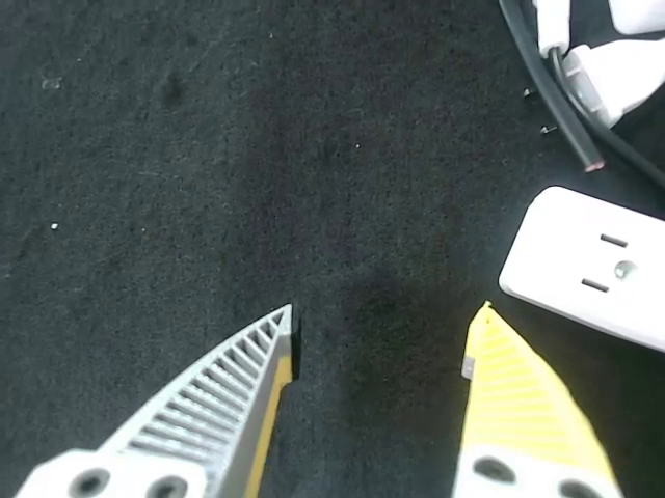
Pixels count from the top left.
For the spot at pixel column 431, row 280 and the spot at pixel column 124, row 46, whose distance to the camera is larger? Answer in a sentence.
Of the spot at pixel column 431, row 280 and the spot at pixel column 124, row 46, the one farther from the camera is the spot at pixel column 124, row 46.
For the spot at pixel column 175, row 322 and the spot at pixel column 522, row 242, whose distance to the camera is larger? Answer in a sentence.
Of the spot at pixel column 175, row 322 and the spot at pixel column 522, row 242, the one farther from the camera is the spot at pixel column 175, row 322.
Distance of the spot at pixel column 89, row 450 from the lens? Roughly is fine. Answer in a sentence.
The spot at pixel column 89, row 450 appears at a camera distance of 0.15 metres.
How far is the spot at pixel column 165, row 97 from me, looking through this camera? Roughly is fine. Answer in a sentence.
The spot at pixel column 165, row 97 sits 0.16 metres from the camera.
The spot at pixel column 175, row 322 from the spot at pixel column 165, row 97, distance? Roughly is fine. Answer in a sentence.
The spot at pixel column 175, row 322 and the spot at pixel column 165, row 97 sit about 0.08 metres from each other.
camera to the spot at pixel column 141, row 357 distance pls
Roughly is fine. Answer in a sentence.
The distance between the lens and the spot at pixel column 141, row 357 is 0.15 metres.
From the spot at pixel column 141, row 357, how far is the spot at pixel column 124, row 46? Roughly is fine. Answer in a sentence.
The segment joining the spot at pixel column 141, row 357 and the spot at pixel column 124, row 46 has a length of 0.11 metres.
